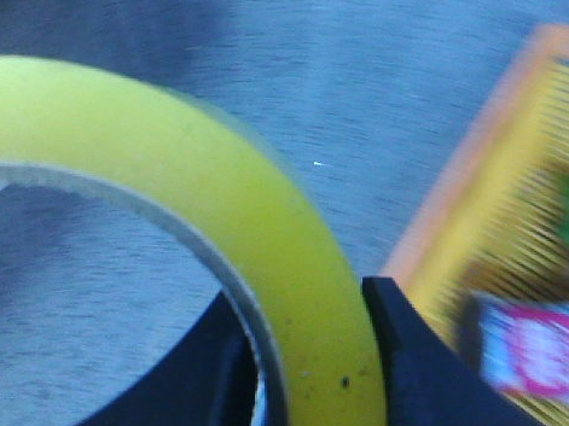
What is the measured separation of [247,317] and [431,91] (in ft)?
1.057

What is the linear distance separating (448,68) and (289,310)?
333mm

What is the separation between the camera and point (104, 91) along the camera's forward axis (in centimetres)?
7.9

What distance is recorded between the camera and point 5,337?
32.7cm

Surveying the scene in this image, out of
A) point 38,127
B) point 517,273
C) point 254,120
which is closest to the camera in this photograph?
point 38,127

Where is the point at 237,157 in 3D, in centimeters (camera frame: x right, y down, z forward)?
(-0.6, -0.8, 8.2)

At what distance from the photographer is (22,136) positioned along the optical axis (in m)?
0.077

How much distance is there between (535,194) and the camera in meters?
0.347

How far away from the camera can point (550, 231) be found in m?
0.343

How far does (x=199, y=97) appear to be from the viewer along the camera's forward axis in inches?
14.54

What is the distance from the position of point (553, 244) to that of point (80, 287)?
267 mm

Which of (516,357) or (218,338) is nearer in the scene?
(218,338)

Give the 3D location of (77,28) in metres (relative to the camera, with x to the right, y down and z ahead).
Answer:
(-0.130, -0.117, 0.377)

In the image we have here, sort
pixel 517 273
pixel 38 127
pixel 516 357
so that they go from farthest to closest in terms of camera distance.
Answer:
pixel 517 273 > pixel 516 357 > pixel 38 127

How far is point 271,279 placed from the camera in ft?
0.270

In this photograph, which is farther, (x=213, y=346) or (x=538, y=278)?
(x=538, y=278)

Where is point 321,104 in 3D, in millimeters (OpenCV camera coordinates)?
(23, -68, 369)

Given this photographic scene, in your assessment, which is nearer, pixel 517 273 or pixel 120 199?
pixel 120 199

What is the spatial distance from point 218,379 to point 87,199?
289mm

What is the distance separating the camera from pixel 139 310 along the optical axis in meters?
0.332

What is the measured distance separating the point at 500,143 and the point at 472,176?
2.3 centimetres

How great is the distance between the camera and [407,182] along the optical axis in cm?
35.9

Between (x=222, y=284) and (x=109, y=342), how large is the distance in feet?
0.872
